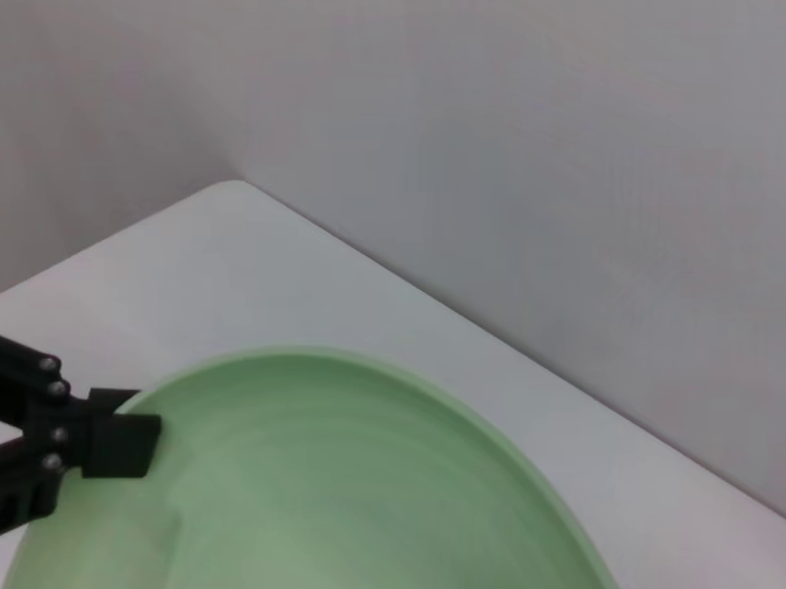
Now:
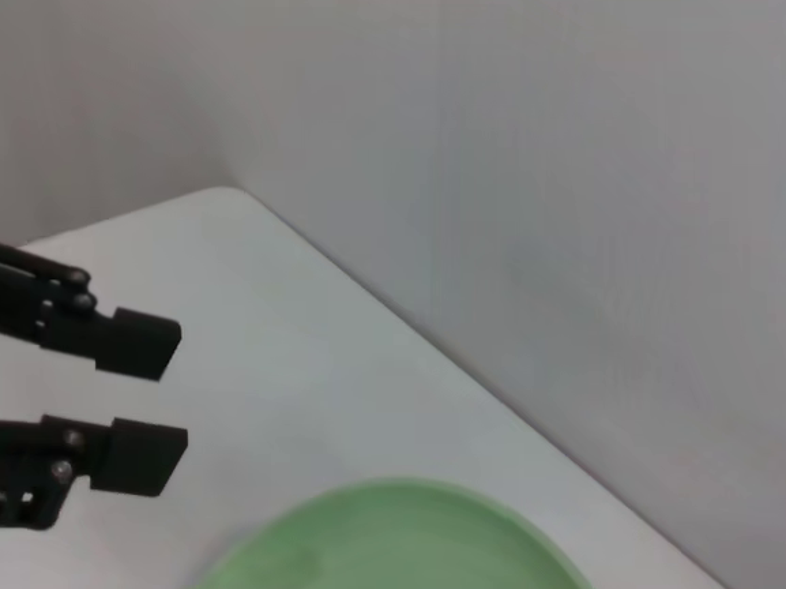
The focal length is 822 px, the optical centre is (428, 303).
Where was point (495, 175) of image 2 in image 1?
[480, 132]
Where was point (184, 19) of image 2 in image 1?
[157, 22]
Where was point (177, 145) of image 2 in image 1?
[176, 148]
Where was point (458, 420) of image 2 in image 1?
[486, 383]
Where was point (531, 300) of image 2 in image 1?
[539, 253]
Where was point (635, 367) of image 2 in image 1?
[651, 306]
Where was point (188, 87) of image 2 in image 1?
[174, 90]
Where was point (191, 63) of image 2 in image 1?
[172, 65]
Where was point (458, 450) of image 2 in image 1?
[489, 413]
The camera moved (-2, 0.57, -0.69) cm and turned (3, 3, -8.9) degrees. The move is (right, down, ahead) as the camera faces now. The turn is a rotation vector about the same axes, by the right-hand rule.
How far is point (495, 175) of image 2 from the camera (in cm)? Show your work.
Match in image 1: (480, 132)
Lens distortion: small
With the camera's turn undone = (480, 132) rotated by (-3, -3, 8.9) degrees = (459, 183)
Shift in x = 459 - 495 = -36 px
Pixels from centre = 459 - 428 = 31 px
Depth = (focal length * move right - pixels from centre * move ahead) / shift = (822 * (-2) - 31 * (-0.69)) / (-36) = (-1644 - (-21.39)) / (-36) = -1622.61 / (-36) = 45.1 cm
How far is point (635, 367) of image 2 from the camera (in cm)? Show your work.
Match in image 1: (651, 306)
Lens distortion: small
With the camera's turn undone = (651, 306) rotated by (-3, -3, 8.9) degrees = (600, 379)
Shift in x = 600 - 635 = -35 px
Pixels from centre = 600 - 428 = 172 px
Depth = (focal length * move right - pixels from centre * move ahead) / shift = (822 * (-2) - 172 * (-0.69)) / (-35) = (-1644 - (-118.68)) / (-35) = -1525.32 / (-35) = 43.6 cm
